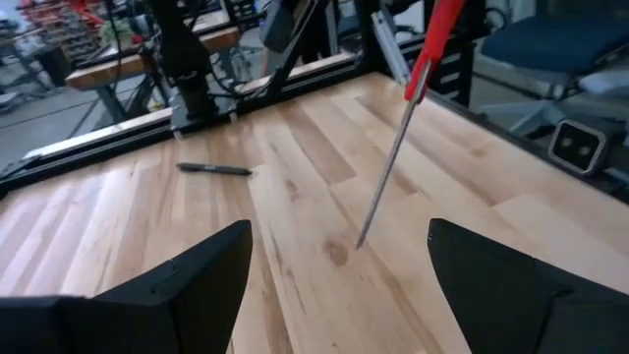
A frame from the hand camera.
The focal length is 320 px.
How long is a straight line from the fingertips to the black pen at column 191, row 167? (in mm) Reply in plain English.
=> The Euclidean distance from the gripper fingertips to the black pen at column 191, row 167 is 436 millimeters.
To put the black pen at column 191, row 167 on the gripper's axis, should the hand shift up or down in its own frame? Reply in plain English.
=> For pointing at the black pen at column 191, row 167, the required vertical shift in gripper coordinates is down.
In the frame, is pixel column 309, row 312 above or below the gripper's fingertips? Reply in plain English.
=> Pixel column 309, row 312 appears below the gripper's fingertips in the frame.
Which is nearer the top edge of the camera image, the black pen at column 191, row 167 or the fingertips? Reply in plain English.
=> The black pen at column 191, row 167 is closer to the top edge than the fingertips.
